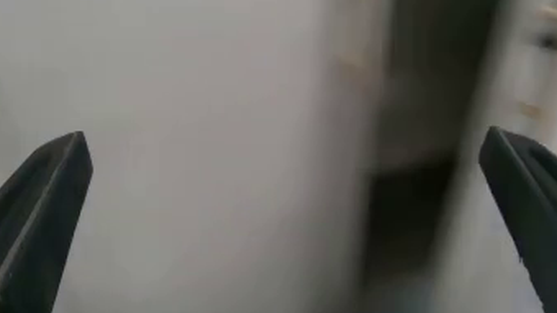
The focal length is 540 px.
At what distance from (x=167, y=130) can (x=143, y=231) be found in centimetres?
13.5

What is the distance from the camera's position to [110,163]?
52.7 cm

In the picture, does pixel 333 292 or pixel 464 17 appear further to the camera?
pixel 333 292

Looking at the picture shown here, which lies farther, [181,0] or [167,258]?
[167,258]

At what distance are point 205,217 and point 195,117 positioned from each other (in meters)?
0.14

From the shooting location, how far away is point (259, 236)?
675mm

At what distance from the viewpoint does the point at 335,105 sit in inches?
23.64

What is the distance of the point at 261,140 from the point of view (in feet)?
1.93

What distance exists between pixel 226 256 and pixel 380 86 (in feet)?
0.92

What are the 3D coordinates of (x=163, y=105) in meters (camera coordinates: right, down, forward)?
(-0.113, -0.049, 0.512)

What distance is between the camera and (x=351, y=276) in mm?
812

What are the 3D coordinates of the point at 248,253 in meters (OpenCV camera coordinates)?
(-0.041, 0.123, 0.683)

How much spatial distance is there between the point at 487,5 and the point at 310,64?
0.22 meters

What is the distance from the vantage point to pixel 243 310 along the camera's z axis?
753mm

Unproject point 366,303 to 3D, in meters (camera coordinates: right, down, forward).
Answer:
(0.141, 0.242, 0.881)

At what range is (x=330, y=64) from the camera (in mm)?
566

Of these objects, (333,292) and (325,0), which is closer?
(325,0)

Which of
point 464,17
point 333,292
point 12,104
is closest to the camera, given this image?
point 12,104

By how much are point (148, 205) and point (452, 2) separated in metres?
0.39

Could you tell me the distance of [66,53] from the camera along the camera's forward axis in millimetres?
444

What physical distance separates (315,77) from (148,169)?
199 mm

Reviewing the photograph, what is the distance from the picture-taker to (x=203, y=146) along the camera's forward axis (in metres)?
0.56

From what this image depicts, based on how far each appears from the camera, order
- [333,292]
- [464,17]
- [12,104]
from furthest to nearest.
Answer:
[333,292] → [464,17] → [12,104]
